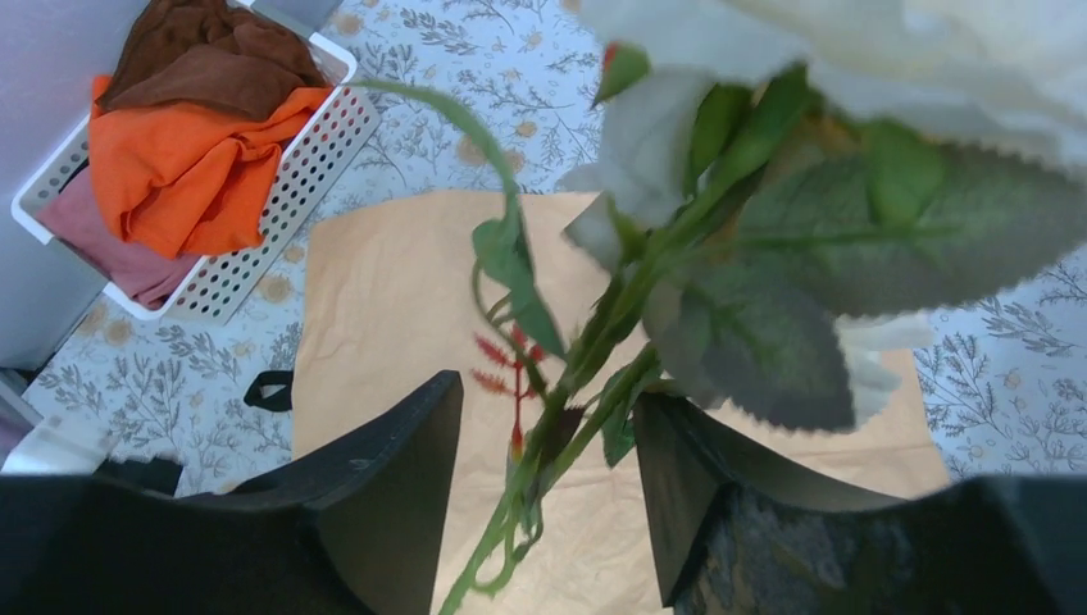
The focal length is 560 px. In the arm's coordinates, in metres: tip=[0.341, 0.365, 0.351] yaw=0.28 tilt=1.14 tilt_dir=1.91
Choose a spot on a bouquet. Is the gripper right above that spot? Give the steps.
Bouquet: at (836, 173)
Where the gripper would land: (597, 439)
Gap right in the picture ≈ 0.054 m
Gap up in the picture ≈ 0.022 m
Picture right, in the arm's axes = (cos(yaw), sin(yaw)) = (cos(0.28), sin(0.28)) = (0.961, 0.276)
Picture up, in the arm's axes = (-sin(yaw), cos(yaw)) = (-0.276, 0.961)
Move = gap right × picture right + gap up × picture up = 0.054 × (0.961, 0.276) + 0.022 × (-0.276, 0.961) = (0.046, 0.036) m
New position = tip + move = (0.341, 0.365) + (0.046, 0.036) = (0.387, 0.401) m
Distance to move = √(0.046² + 0.036²) = 0.058 m
Lined up (within 0.02 m)? 0.058 ≥ 0.02, so no
